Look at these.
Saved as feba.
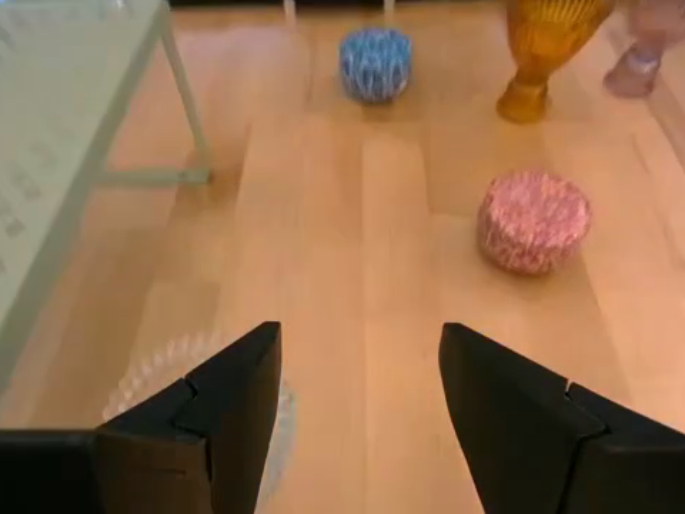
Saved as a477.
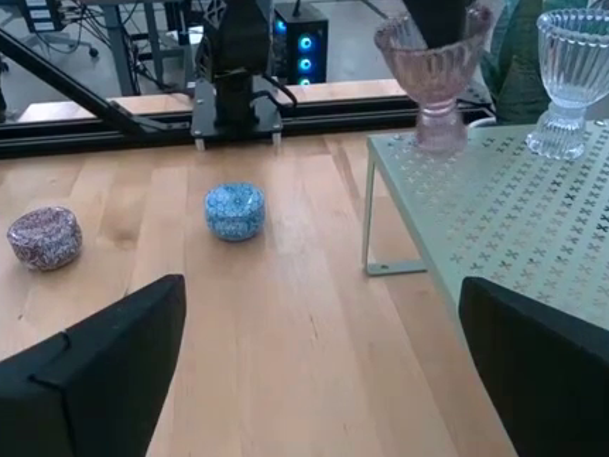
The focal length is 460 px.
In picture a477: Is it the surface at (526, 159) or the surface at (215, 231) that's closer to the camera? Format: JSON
{"result": "surface at (526, 159)"}
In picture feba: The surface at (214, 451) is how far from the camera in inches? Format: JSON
{"result_in": 2.3}
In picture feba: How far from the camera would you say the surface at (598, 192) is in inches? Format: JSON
{"result_in": 13.6}
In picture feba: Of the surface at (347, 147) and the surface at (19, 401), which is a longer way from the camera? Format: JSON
{"result": "surface at (347, 147)"}
